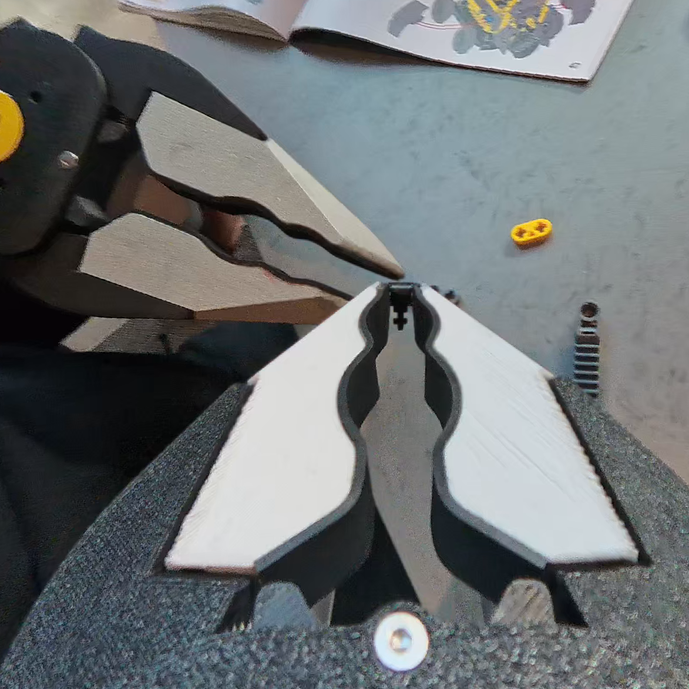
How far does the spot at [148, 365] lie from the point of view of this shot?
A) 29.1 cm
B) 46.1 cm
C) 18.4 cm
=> A
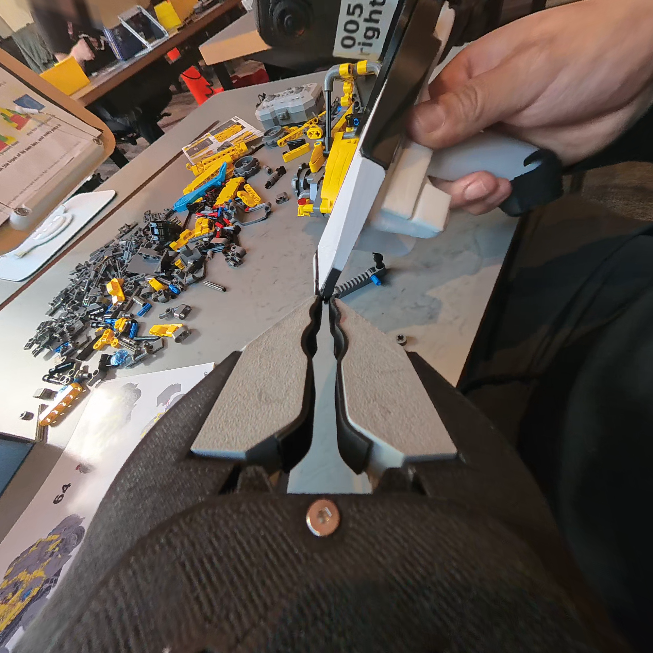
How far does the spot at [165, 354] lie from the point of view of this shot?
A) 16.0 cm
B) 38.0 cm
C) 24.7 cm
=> C
